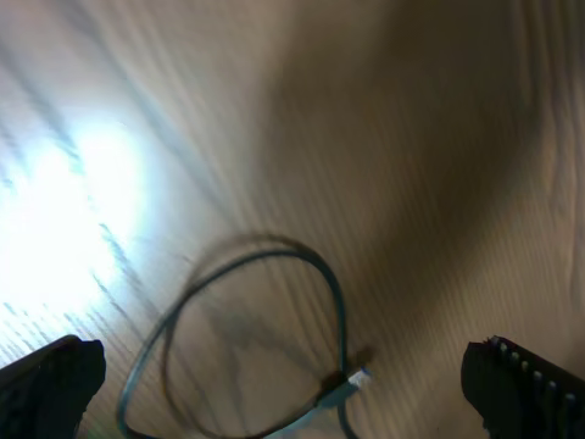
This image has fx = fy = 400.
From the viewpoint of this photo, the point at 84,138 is 7.9 inches away.
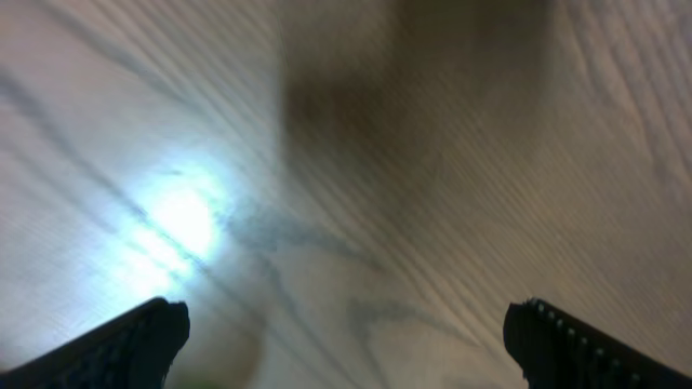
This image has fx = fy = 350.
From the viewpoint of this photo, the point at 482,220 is 9.3 inches away.
